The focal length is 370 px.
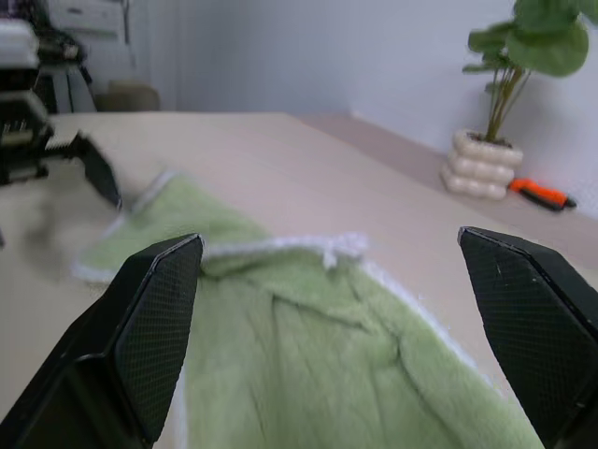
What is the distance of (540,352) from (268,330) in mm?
190

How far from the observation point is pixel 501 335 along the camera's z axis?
0.081 metres

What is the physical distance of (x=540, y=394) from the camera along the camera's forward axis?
0.068 m

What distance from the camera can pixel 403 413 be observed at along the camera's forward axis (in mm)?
202

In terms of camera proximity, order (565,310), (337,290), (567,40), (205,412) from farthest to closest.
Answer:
(567,40)
(337,290)
(205,412)
(565,310)

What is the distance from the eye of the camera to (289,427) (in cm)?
18.4

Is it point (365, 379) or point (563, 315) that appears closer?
point (563, 315)

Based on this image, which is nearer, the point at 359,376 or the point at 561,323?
the point at 561,323

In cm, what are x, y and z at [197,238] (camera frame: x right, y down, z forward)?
(-2.7, 0.4, 10.0)

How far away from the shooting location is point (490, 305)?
8.6cm

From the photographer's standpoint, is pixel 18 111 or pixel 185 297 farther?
pixel 18 111

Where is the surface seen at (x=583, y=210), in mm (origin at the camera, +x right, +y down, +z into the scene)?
(437, -21, 563)

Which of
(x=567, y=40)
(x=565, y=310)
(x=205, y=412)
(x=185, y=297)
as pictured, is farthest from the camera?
(x=567, y=40)

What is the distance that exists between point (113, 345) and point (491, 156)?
563 mm

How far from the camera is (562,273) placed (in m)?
0.069

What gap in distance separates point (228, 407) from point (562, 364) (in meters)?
0.168

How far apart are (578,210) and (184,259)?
66.4 centimetres

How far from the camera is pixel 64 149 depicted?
278 mm

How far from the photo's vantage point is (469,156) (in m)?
0.526

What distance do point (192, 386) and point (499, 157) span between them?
1.641ft

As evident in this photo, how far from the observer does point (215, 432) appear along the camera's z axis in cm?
18.0

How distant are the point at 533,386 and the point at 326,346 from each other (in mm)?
174

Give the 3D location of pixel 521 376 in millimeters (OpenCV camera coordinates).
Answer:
(45, 31, 74)
